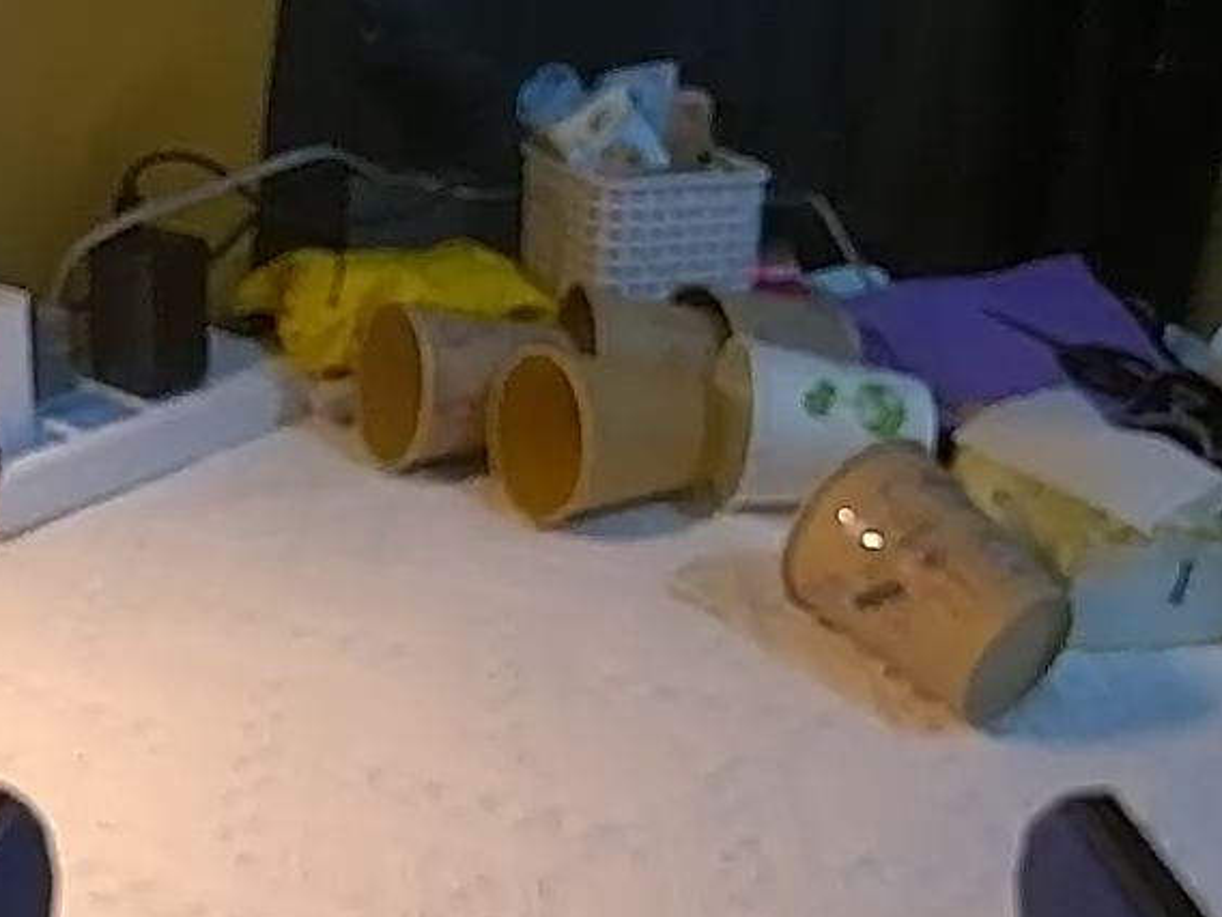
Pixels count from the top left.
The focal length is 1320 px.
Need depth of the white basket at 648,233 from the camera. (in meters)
Approximately 0.624 meters
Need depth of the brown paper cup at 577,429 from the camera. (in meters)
Approximately 0.527 meters
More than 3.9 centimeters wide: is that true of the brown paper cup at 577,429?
Yes
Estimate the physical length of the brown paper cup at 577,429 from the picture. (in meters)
Approximately 0.088 meters
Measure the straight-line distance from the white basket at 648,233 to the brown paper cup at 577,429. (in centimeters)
Approximately 14.2 centimeters
